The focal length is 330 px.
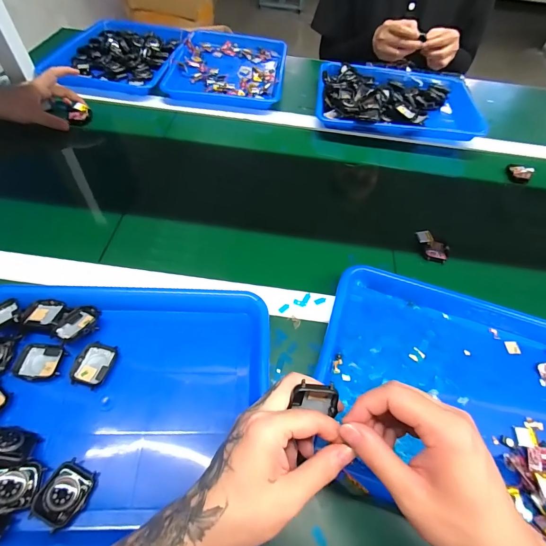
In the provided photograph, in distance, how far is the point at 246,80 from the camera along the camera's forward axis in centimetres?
73.8

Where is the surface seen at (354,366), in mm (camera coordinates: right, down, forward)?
(94, 107, 381)

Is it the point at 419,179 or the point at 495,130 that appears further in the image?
the point at 419,179

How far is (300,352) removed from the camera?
392mm

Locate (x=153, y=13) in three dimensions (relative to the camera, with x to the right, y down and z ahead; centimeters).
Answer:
(-55.8, -120.5, 154.8)

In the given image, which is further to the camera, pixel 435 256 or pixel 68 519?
pixel 435 256

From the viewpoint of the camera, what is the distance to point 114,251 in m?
0.459

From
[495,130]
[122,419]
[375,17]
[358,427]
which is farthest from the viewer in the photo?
[495,130]

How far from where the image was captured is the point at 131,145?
3.355ft

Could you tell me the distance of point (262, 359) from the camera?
361 millimetres

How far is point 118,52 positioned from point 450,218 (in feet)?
4.560

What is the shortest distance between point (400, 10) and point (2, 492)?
43.49 inches

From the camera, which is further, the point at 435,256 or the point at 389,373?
the point at 435,256

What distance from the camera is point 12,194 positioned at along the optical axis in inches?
28.21

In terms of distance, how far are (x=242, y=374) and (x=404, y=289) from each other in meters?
0.235

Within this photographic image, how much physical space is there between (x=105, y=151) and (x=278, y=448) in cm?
100.2

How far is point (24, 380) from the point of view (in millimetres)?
343

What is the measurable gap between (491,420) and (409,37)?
2.476 feet

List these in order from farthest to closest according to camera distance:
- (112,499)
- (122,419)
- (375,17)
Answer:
(375,17), (122,419), (112,499)

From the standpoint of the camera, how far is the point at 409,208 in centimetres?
156.8

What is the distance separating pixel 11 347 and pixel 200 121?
1.649ft

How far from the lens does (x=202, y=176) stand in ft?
4.127

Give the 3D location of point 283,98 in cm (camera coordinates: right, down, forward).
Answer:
(2.4, -38.7, 73.6)
